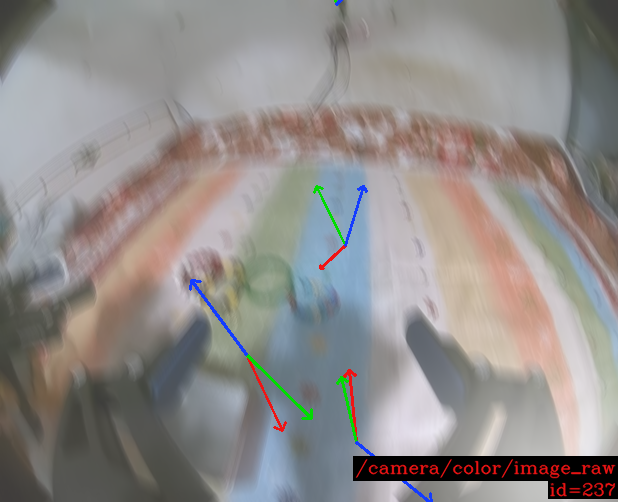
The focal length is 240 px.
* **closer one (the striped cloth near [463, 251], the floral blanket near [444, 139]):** the striped cloth
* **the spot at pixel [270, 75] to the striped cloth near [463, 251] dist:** 105cm
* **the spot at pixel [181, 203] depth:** 55cm
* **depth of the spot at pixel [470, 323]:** 25cm
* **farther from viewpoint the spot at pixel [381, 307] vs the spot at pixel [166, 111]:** the spot at pixel [166, 111]
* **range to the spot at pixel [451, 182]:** 54cm
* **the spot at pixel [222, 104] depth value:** 99cm
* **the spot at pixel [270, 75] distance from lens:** 86cm
